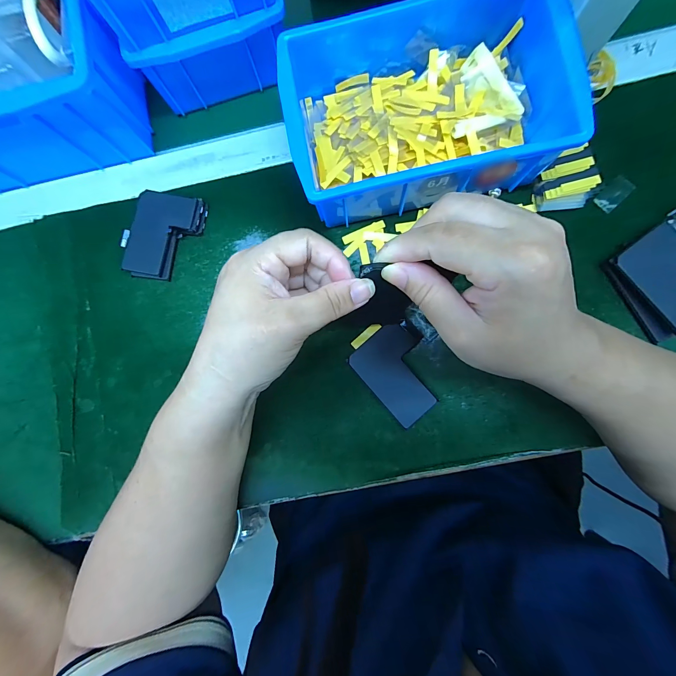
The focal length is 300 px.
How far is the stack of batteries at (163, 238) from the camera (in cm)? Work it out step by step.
Opposite edges: (170, 194), (155, 280)
True size ≈ 8.0 cm
Apparent size = √((170 - 155)² + (280 - 194)²) = 87 px
Depth = focal length × true size / apparent size = 300 × 8.0 / 87 = 27.6 cm
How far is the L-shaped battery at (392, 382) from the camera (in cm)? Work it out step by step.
Opposite edges: (369, 337), (431, 407)
True size ≈ 7.9 cm
Apparent size = √((431 - 369)² + (407 - 337)²) = 94 px
Depth = focal length × true size / apparent size = 300 × 7.9 / 94 = 25.2 cm
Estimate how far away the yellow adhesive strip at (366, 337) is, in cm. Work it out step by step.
Opposite edges: (353, 347), (378, 324)
True size ≈ 3.0 cm
Apparent size = √((378 - 353)² + (347 - 324)²) = 34 px
Depth = focal length × true size / apparent size = 300 × 3.0 / 34 = 26.5 cm
